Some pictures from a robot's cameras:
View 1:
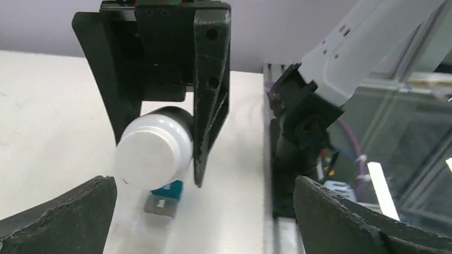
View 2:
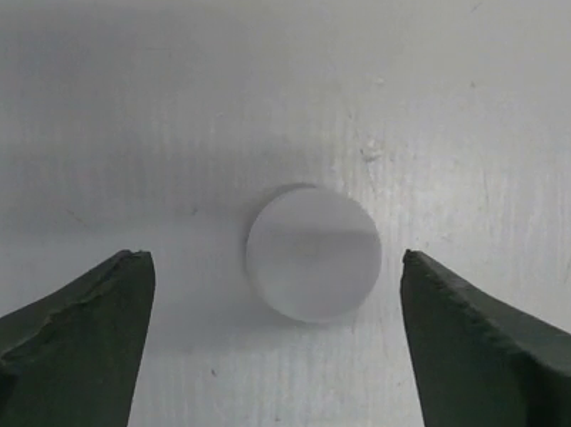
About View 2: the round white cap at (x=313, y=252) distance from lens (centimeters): 17.5
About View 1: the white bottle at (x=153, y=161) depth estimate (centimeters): 18.6
